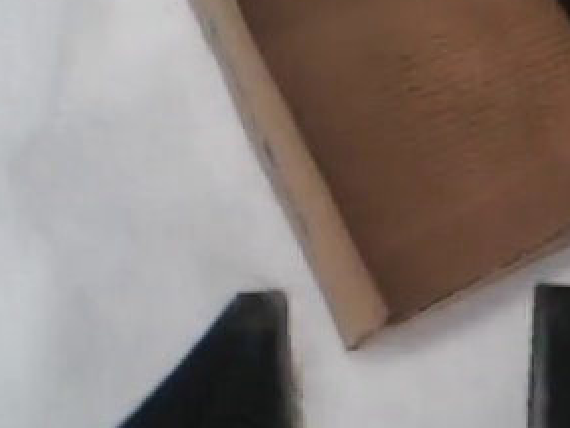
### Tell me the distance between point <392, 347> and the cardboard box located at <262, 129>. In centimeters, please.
7.9 cm.

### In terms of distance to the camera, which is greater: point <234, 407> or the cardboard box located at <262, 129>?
The cardboard box located at <262, 129>.

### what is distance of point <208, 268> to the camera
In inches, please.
12.2 in.

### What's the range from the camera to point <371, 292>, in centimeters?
26.1 cm.

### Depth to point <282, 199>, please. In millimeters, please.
312 mm.

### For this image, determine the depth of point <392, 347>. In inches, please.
12.2 in.

